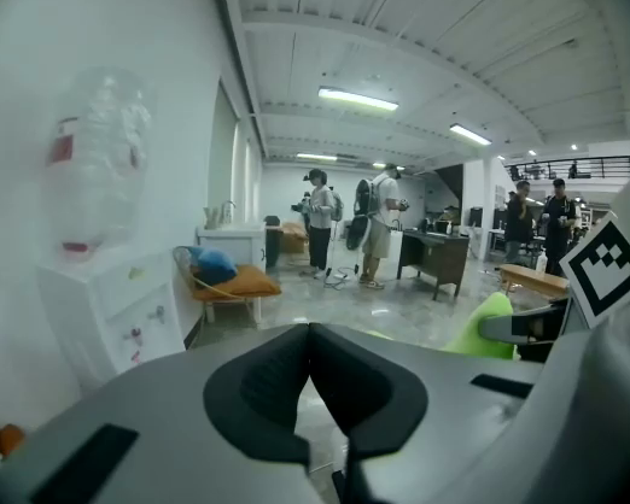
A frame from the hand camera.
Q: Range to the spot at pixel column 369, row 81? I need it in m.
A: Approx. 2.032 meters
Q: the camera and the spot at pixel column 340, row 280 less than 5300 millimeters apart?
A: Yes
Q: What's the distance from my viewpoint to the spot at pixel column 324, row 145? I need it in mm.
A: Approx. 4840 millimeters
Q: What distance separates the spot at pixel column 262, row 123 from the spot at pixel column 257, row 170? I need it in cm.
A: Approx. 130.6 centimeters
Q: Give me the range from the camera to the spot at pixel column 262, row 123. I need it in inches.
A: Approx. 138.0 inches
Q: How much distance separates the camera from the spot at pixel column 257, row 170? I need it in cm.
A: Approx. 452.1 centimeters
